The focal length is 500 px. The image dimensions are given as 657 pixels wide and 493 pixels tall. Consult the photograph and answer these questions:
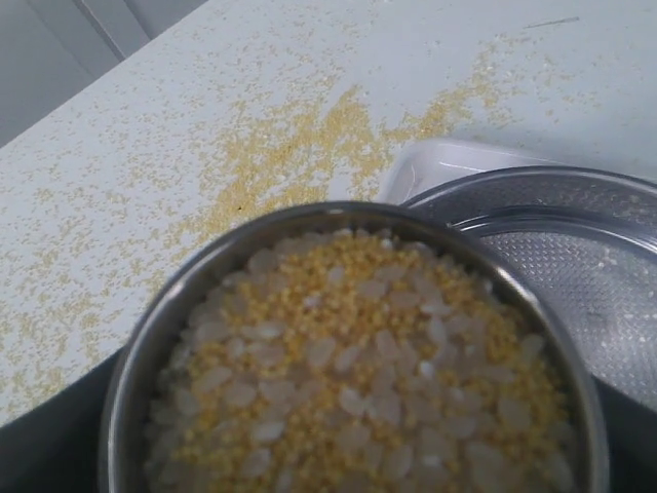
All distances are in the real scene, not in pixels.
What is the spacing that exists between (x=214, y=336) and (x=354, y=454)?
0.03m

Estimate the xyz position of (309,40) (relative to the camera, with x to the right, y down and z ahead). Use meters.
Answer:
(-0.015, -0.150, 0.416)

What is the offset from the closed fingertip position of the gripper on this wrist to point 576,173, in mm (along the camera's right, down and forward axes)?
(113, -55, 115)

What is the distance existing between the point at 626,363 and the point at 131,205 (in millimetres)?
325

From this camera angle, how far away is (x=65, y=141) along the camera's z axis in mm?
432

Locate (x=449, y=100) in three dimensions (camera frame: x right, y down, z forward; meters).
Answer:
(0.084, -0.085, 0.350)

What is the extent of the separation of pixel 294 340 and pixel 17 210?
40.6cm

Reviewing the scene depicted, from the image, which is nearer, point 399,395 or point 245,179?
point 399,395

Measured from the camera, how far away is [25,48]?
812 mm

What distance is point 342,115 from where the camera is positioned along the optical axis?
14.43 inches

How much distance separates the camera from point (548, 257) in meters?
0.27

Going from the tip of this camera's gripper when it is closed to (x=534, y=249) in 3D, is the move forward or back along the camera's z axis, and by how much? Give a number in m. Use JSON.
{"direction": "forward", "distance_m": 0.152}

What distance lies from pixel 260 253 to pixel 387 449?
39mm

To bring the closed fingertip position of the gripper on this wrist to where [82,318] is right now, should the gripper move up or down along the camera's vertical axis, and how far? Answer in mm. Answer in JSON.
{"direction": "down", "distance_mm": 31}

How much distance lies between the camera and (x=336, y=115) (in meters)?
0.37

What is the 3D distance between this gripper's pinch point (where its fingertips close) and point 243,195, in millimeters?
246

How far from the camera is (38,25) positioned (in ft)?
2.65

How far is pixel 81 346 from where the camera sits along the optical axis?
32.5 centimetres

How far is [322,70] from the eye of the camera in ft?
1.30

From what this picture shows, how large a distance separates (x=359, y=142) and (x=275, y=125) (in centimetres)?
6.9

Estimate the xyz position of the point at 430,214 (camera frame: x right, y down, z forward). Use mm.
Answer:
(53, -5, 262)

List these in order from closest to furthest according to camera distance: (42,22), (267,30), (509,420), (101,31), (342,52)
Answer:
1. (509,420)
2. (342,52)
3. (267,30)
4. (42,22)
5. (101,31)

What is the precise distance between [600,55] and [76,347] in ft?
1.28

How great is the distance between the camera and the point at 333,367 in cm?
7.4

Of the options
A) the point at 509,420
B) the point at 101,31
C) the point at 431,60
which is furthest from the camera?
the point at 101,31

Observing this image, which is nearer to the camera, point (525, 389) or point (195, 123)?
point (525, 389)

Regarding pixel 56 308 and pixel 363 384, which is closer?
pixel 363 384
